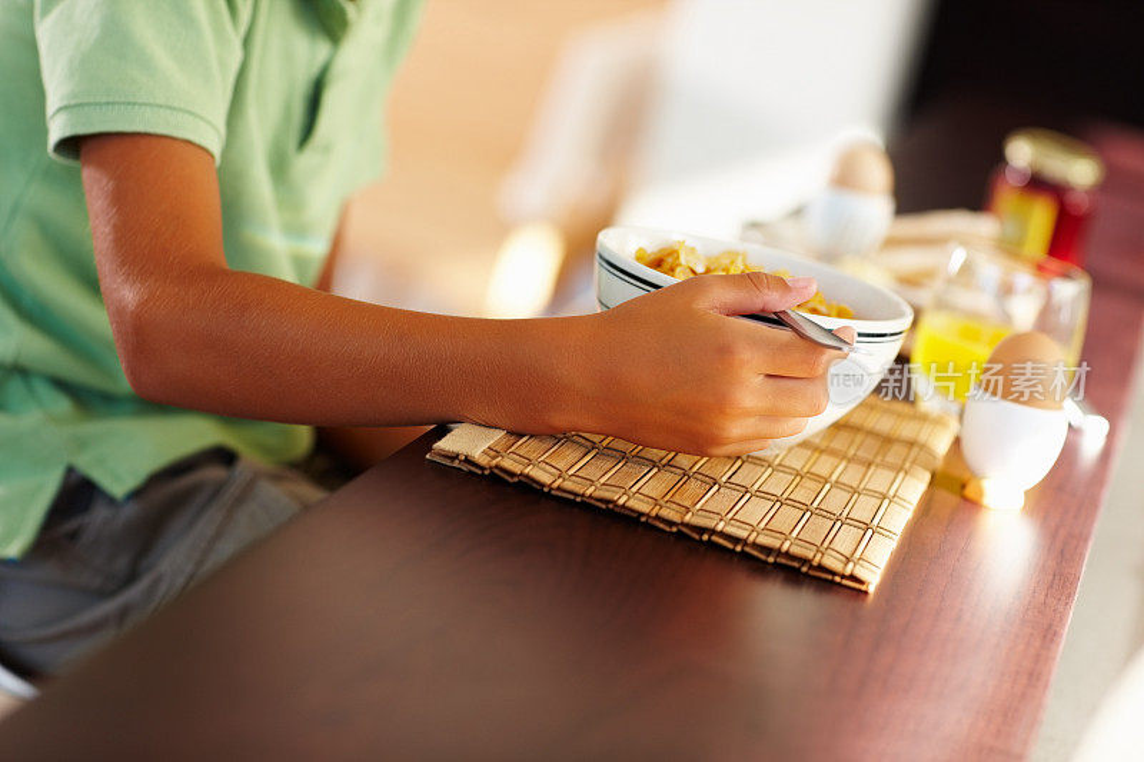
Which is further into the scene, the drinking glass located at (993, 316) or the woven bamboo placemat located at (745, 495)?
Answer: drinking glass
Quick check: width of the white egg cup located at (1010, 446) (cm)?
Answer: 5.0
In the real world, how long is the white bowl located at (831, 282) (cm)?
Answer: 15.7
